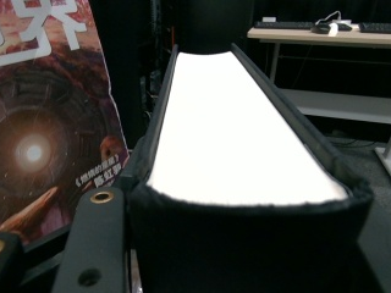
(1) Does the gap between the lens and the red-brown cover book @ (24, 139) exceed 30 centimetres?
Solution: No.
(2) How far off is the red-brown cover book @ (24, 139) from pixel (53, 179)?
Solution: Best guess: 3.0 centimetres.
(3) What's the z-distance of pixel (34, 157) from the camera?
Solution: Roughly 15.1 centimetres.
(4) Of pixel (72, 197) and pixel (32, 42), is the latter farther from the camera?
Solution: No.
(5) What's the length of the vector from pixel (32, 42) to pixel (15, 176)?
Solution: It's about 7.4 centimetres.
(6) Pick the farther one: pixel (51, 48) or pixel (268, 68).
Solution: The farther one is pixel (268, 68).
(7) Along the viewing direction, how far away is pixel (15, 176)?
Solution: Depth: 14.3 centimetres.
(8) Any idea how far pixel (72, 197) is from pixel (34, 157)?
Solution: Best guess: 3.9 centimetres.
